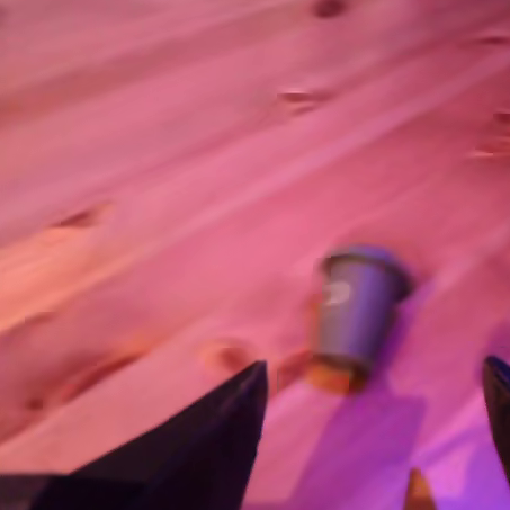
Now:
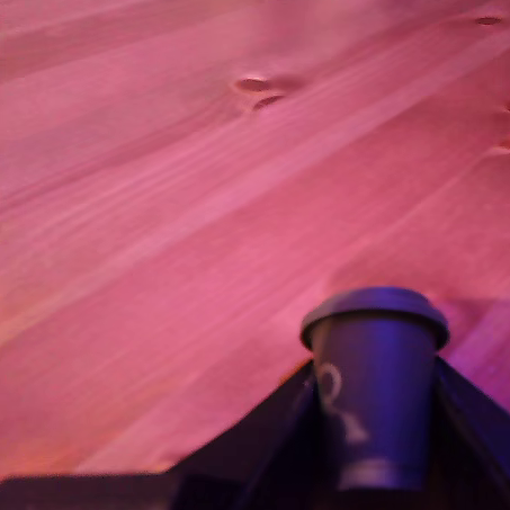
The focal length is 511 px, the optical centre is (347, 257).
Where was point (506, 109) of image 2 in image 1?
[491, 120]
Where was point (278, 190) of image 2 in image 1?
[303, 179]
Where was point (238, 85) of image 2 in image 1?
[281, 96]
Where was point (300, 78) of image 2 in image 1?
[330, 91]
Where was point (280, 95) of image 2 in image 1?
[312, 105]
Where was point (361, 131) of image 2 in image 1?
[372, 135]
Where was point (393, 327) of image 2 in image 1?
[355, 264]
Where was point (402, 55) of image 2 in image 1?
[415, 72]
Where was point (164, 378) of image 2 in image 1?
[218, 298]
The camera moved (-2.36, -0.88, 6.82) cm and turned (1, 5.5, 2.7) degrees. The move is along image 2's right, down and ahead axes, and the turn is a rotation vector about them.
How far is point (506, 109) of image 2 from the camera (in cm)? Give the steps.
Match in image 1: (491, 120)
Lens distortion: small
Corrected for the turn = (491, 120) rotated by (-1, -5.5, -2.7) degrees = (433, 127)
Shift in x = 433 − 506 = -73 px
Pixels from centre = 433 − 347 = 86 px
Depth = (focal length × move right − pixels from centre × move ahead) ÷ shift = (511 × (-2.36) − 86 × 6.82) ÷ (-73) = (-1205.96 − 586.52) ÷ (-73) = -1792.48 ÷ (-73) = 24.6 cm
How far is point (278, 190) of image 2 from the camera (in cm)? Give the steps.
Match in image 1: (303, 179)
Lens distortion: small
Corrected for the turn = (303, 179) rotated by (-1, -5.5, -2.7) degrees = (250, 190)
Shift in x = 250 − 278 = -28 px
Pixels from centre = 250 − 347 = -97 px
Depth = (focal length × move right − pixels from centre × move ahead) ÷ shift = (511 × (-2.36) − (-97) × 6.82) ÷ (-28) = (-1205.96 − (-661.54)) ÷ (-28) = -544.42 ÷ (-28) = 19.4 cm
